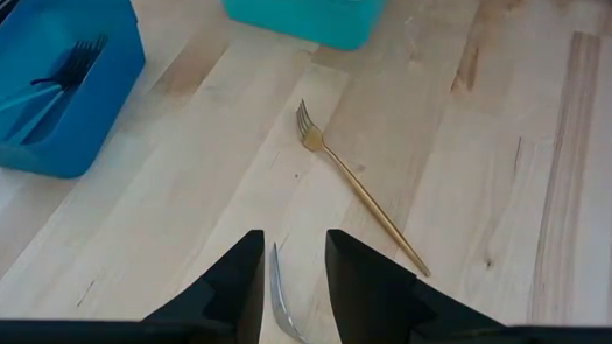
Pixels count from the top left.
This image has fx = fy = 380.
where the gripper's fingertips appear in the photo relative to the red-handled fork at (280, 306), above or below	Above.
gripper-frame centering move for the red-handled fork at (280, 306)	0.5 cm right, 12.9 cm down.
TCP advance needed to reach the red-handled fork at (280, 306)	13.4 cm.
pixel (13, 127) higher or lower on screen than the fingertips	Higher.
